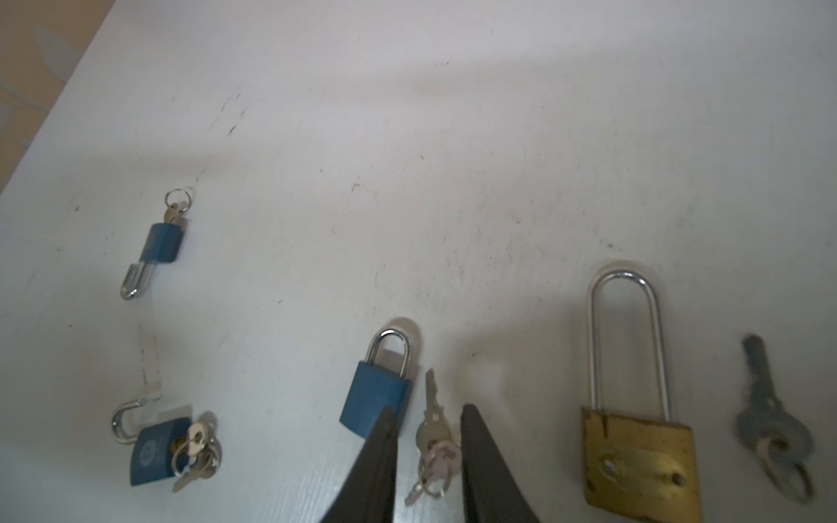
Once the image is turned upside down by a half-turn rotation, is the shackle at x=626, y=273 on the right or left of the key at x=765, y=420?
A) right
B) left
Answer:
A
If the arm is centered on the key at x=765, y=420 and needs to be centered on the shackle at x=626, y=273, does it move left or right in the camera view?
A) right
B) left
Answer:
B
